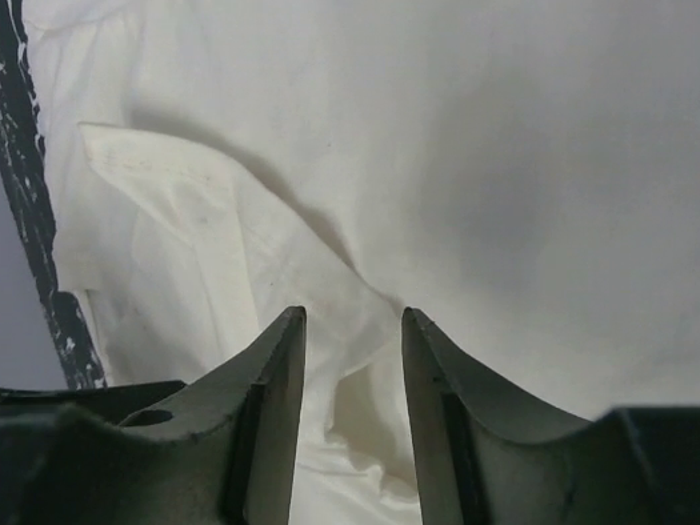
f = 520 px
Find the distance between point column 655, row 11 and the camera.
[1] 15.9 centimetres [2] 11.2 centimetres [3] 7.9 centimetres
[2] 11.2 centimetres
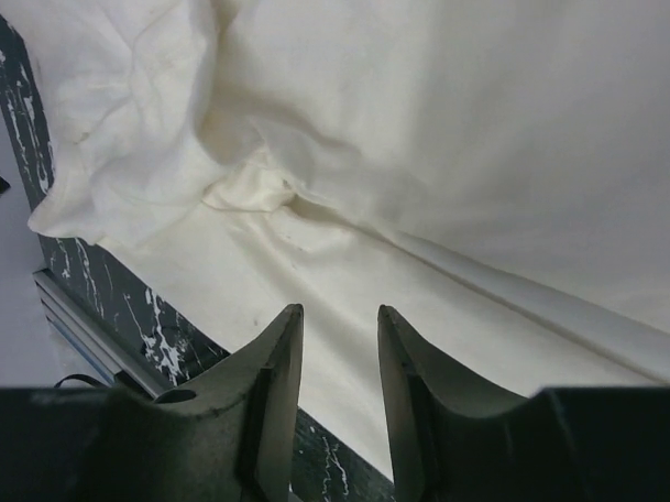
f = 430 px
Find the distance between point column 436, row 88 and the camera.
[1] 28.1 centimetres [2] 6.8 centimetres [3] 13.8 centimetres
[3] 13.8 centimetres
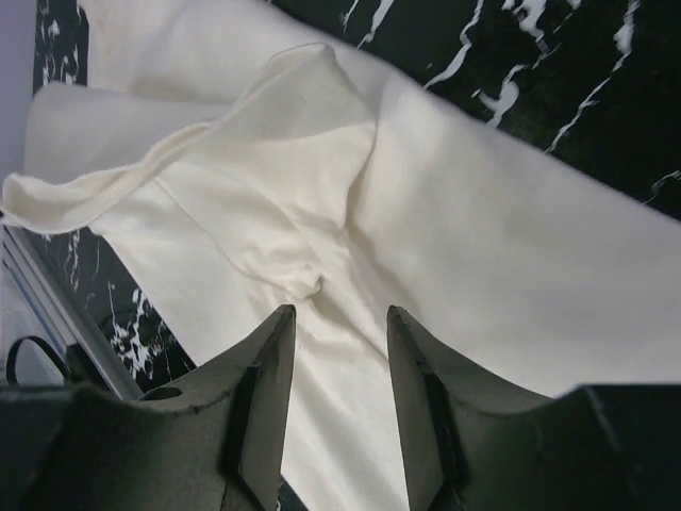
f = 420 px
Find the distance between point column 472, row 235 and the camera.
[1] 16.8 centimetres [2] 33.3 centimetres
[1] 16.8 centimetres
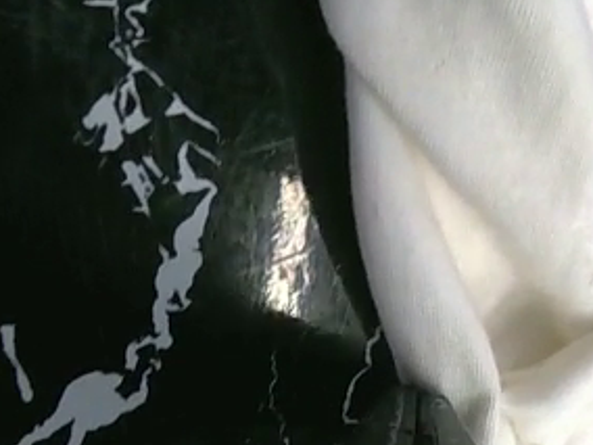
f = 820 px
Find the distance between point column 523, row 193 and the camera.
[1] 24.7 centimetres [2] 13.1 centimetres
[2] 13.1 centimetres
